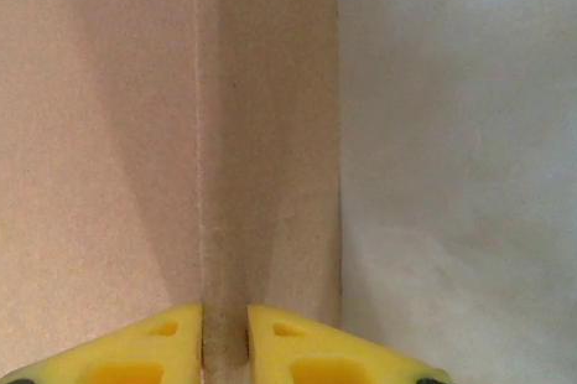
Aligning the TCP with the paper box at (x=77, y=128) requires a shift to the left.
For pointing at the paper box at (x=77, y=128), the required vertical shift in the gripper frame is up.
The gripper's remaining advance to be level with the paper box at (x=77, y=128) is 1.6 inches.
